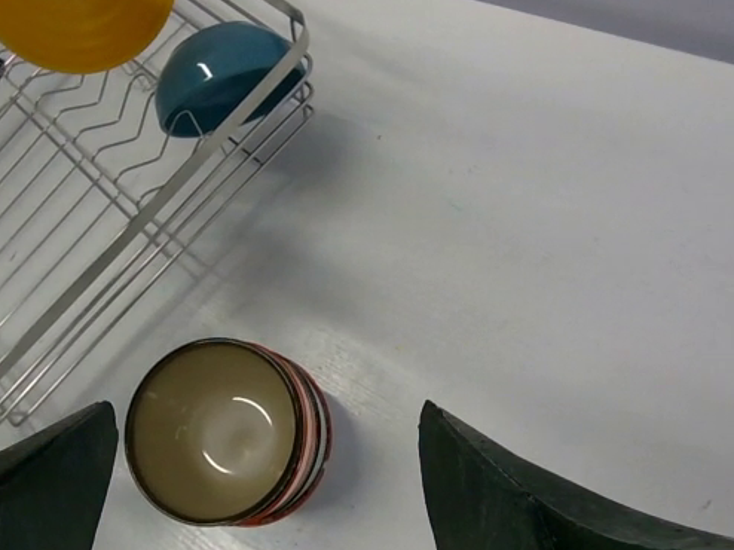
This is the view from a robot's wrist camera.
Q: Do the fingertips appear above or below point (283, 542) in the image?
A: Above.
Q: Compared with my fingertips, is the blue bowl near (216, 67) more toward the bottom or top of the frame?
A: Top.
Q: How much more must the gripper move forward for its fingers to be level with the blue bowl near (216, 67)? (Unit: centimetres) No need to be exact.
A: Roughly 31 cm.
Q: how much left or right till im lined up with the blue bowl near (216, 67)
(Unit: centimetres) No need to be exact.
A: Left by 4 cm.
